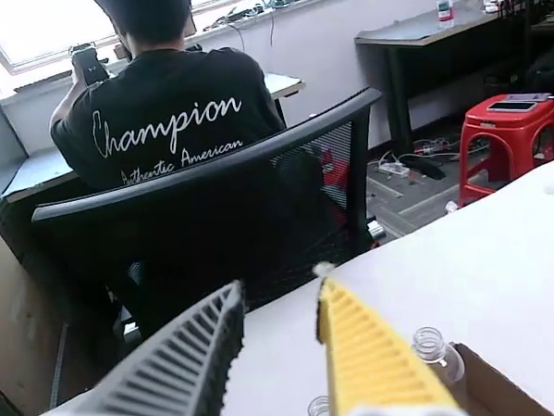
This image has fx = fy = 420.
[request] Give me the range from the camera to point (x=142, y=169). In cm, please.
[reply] 80.0cm
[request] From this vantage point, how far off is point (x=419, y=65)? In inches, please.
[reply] 84.1in
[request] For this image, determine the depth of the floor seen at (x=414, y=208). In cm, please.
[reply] 192.2cm
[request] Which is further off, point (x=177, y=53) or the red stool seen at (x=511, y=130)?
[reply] The red stool seen at (x=511, y=130)
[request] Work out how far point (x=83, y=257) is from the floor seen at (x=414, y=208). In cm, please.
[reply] 161.7cm
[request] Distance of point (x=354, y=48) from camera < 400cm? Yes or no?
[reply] Yes
